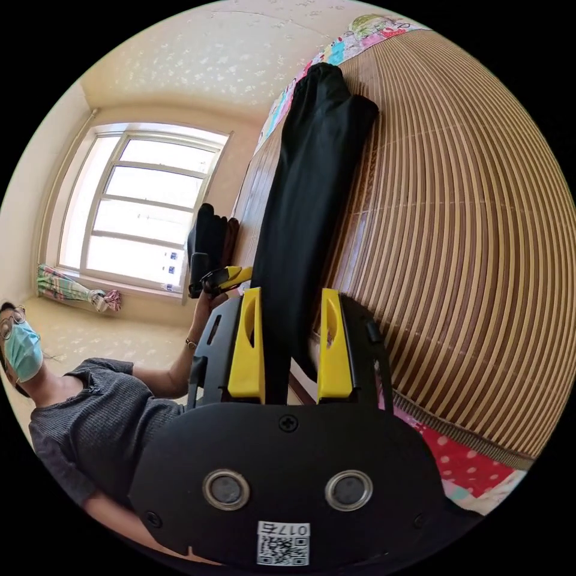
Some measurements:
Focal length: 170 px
> Checking: how far is the point at <234, 185> from the point at <221, 228>?
a: 0.3 m
b: 1.1 m
c: 0.5 m
d: 0.1 m
b
> Along the viewing direction, how far away is the point at <221, 228>?
a: 0.3 m
b: 0.8 m
c: 0.5 m
b
> Camera distance of the point at <157, 205>?
a: 0.6 m
b: 2.3 m
c: 0.9 m
d: 1.4 m
d
> What is the true 3D distance from the point at <177, 299> to the point at <166, 189>?
a: 0.4 m
b: 0.7 m
c: 1.3 m
d: 0.2 m
c
> What depth does the camera see the point at <177, 299> at?
a: 1.6 m
b: 1.0 m
a
> What is the depth value of the point at <177, 261>?
a: 2.6 m
b: 1.7 m
c: 0.7 m
d: 1.1 m
b
